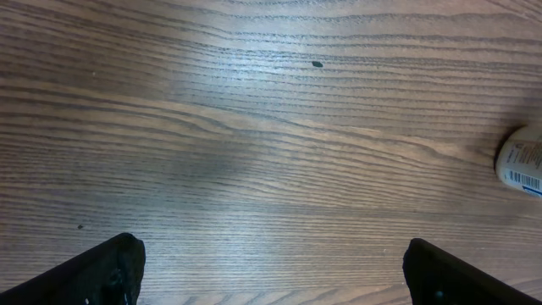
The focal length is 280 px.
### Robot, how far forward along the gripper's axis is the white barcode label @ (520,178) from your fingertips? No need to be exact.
16 cm

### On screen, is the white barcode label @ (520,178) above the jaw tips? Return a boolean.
true

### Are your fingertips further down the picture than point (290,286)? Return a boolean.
false

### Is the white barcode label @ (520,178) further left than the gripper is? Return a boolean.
false

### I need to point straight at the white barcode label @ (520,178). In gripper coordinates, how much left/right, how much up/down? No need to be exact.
right by 24 cm, then down by 7 cm

